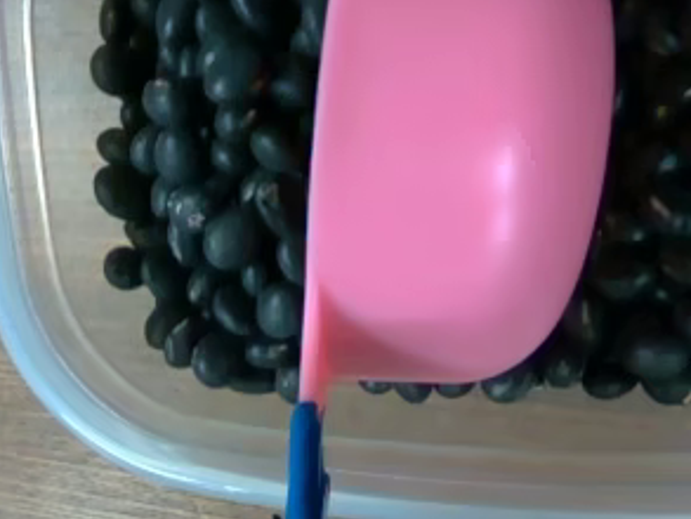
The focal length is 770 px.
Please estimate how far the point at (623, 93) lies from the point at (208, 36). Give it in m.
Approximately 0.068 meters.
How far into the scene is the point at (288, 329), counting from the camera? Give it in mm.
Approximately 126 millimeters.
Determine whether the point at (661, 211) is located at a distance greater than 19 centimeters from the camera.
Nope.
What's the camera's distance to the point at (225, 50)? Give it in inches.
Approximately 4.8 inches.
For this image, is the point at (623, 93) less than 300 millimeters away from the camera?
Yep.
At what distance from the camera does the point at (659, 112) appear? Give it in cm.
Approximately 12.3 centimeters.
